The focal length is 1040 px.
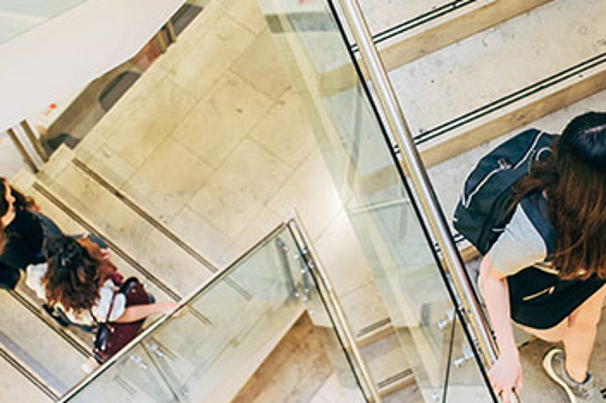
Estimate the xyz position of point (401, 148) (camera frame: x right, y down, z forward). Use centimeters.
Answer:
(32, -17, 338)

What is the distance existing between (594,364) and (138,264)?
4.11 m

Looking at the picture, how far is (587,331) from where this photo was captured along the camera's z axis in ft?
12.1

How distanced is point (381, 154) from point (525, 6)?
40.0 inches

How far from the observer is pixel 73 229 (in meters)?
7.65

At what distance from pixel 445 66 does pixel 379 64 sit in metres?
0.94

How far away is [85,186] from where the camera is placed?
7.71 m

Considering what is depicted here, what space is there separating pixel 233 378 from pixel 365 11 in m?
3.37

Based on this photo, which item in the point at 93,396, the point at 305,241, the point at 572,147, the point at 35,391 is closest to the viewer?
the point at 572,147

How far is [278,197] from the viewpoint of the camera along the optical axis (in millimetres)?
7469

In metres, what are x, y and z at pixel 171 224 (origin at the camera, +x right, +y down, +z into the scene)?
(-0.93, 0.16, 7.48)

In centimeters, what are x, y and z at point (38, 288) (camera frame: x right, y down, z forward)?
(-131, 43, 524)

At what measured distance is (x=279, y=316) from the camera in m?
6.59

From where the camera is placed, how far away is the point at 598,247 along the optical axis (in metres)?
2.87

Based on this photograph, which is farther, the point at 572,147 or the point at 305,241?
the point at 305,241

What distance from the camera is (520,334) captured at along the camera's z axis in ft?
13.1

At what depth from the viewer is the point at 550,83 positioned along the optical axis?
4141 millimetres

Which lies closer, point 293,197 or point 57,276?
point 57,276

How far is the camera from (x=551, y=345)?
405cm

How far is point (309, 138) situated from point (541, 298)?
4.35 meters

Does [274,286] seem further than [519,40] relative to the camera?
Yes

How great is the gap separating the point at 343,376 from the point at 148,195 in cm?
192

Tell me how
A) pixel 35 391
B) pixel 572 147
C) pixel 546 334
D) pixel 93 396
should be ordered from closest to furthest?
pixel 572 147 → pixel 546 334 → pixel 93 396 → pixel 35 391
